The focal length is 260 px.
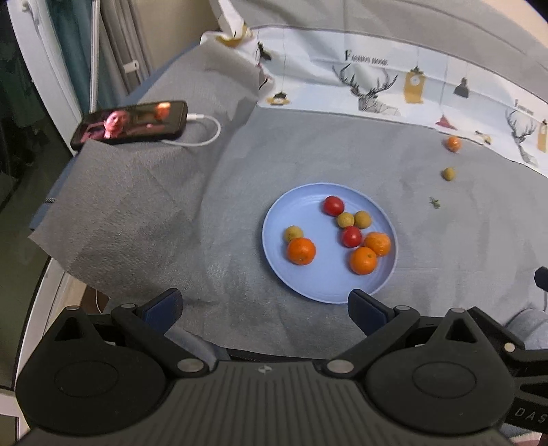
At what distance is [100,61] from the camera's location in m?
0.552

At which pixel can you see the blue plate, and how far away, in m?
(308,288), 0.328 m

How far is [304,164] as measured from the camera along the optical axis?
46.0 centimetres

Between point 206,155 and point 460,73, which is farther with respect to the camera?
point 460,73

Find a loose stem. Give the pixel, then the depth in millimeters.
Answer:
[435,201], 411 millimeters

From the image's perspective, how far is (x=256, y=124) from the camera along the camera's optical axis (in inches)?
20.92

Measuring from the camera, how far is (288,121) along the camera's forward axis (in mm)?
543

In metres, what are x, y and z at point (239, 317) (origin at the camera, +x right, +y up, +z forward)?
(-0.036, -0.115, 0.320)

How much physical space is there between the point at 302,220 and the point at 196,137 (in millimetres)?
196

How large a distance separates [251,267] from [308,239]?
0.281 ft

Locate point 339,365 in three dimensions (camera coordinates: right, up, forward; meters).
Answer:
(0.020, -0.037, 0.060)

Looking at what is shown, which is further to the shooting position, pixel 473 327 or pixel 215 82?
pixel 215 82

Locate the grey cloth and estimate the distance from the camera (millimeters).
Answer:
(154, 220), 250 millimeters

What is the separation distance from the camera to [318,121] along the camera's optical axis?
54.6cm

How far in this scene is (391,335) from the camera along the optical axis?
74mm

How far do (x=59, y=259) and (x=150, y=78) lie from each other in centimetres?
37.9

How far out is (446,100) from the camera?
1.800 feet

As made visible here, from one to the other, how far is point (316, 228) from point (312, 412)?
1.132 ft

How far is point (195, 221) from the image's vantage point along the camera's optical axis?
13.13 inches

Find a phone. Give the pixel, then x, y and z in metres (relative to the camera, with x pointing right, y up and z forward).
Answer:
(130, 121), at (-0.179, 0.142, 0.278)

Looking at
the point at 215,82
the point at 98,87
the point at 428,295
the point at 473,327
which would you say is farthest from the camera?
the point at 98,87
